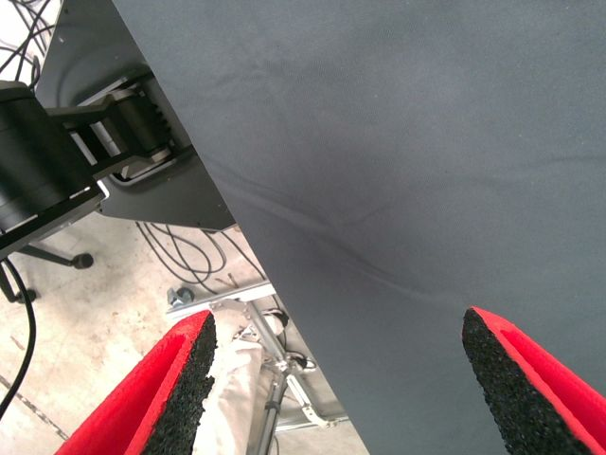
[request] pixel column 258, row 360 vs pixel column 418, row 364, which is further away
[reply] Pixel column 258, row 360.
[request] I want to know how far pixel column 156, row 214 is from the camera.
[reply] 1026 mm.
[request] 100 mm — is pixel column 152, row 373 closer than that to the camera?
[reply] Yep.
